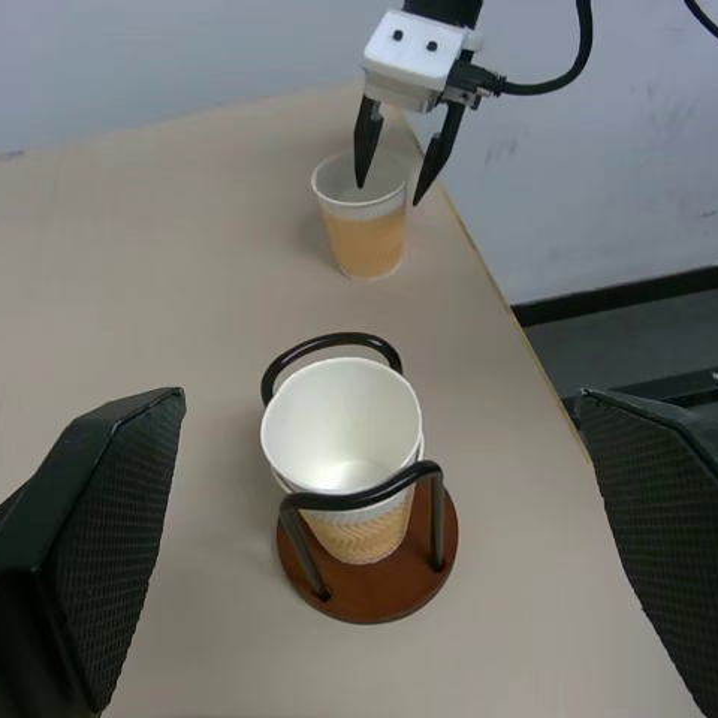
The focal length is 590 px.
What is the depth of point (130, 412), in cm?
8.2
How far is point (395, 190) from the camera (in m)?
0.408
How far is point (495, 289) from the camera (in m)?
0.451
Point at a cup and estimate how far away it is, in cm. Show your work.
Pixel: (365, 220)
Endpoints: (322, 214), (404, 214)
Size in pixels = 404 − 322 = 82 px
Real size ≈ 6.0 cm
Distance = focal length × real size ÷ size in pixels = 590 × 6.0 ÷ 82 = 43.2 cm
